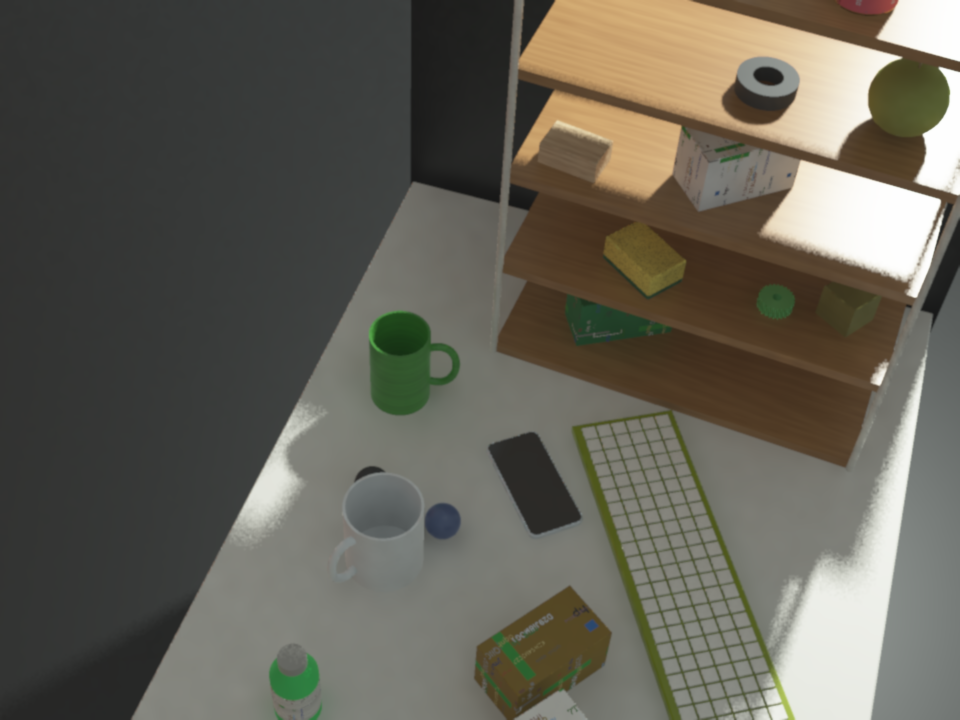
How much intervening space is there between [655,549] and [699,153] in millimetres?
456

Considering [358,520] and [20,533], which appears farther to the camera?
[20,533]

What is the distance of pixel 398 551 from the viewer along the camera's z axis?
1.531 meters

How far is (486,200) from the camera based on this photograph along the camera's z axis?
2006 millimetres

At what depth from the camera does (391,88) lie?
336.9 cm

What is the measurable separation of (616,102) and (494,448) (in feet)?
1.550

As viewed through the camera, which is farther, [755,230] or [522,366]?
[522,366]

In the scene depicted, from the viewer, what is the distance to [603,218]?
1.760 meters

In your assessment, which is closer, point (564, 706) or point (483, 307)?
point (564, 706)

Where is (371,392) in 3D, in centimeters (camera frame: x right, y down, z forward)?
(-13.6, 4.1, 175.7)

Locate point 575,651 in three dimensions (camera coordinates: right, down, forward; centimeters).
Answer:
(10.0, 30.5, 146.7)

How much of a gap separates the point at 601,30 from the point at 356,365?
0.543 meters

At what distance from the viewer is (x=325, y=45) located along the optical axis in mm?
3464

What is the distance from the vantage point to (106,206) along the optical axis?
3073mm

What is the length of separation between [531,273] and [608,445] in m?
0.230

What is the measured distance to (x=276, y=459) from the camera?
66.96 inches

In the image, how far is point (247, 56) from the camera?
11.233 feet
